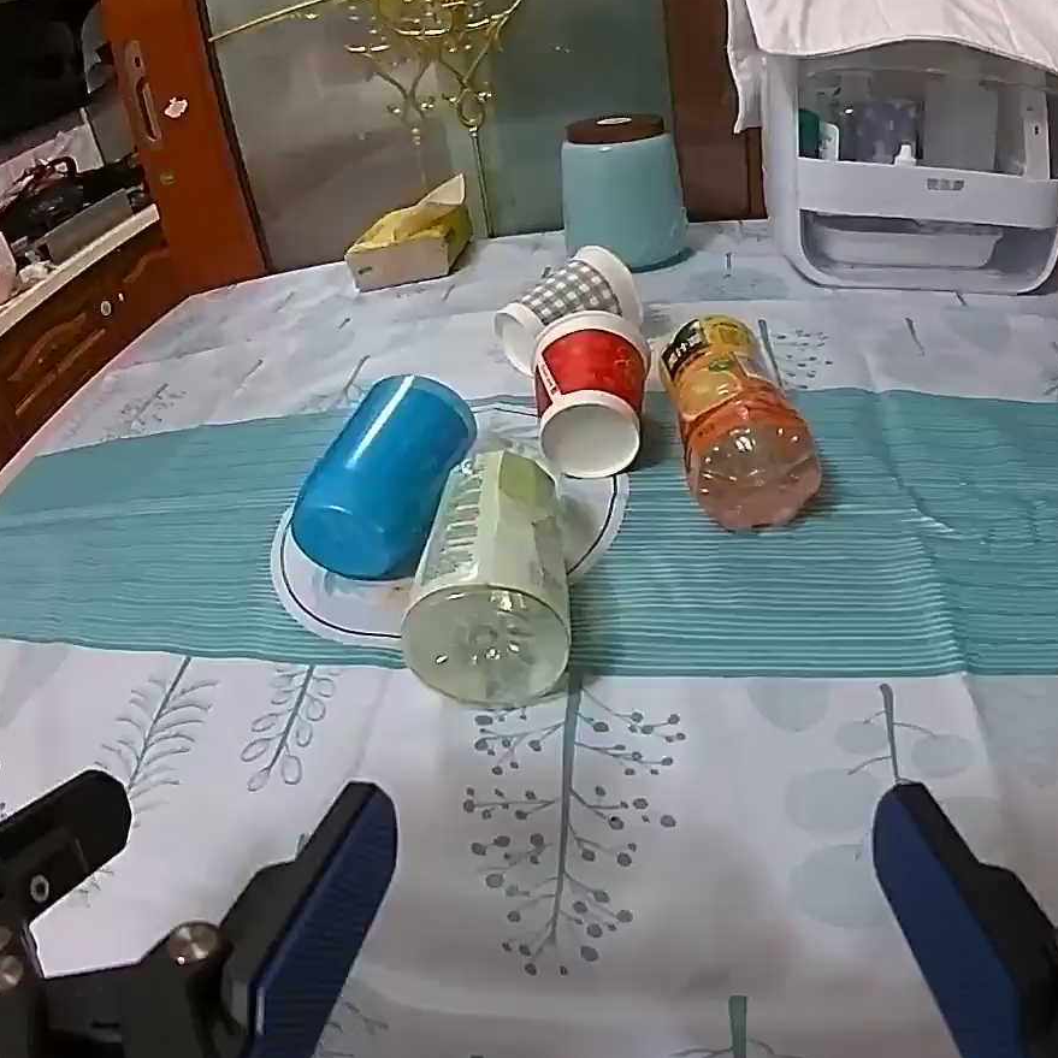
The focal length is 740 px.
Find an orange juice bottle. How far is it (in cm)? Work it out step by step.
Position in the image: (742, 421)
Endpoints: (681, 436), (795, 407)
Size in the image = √((795 − 681)² + (436 − 407)²) = 118 px
True size ≈ 5.5 cm
Depth = focal length × true size / size in the image = 740 × 5.5 / 118 = 34.5 cm
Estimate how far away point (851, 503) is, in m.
0.369
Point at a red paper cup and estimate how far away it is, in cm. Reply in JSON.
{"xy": [587, 385], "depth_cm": 36.9}
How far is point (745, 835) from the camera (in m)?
0.250
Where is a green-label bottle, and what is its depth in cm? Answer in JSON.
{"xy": [495, 578], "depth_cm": 25.9}
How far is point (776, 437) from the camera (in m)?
0.322
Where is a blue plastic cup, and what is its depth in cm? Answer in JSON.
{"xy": [383, 476], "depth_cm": 33.8}
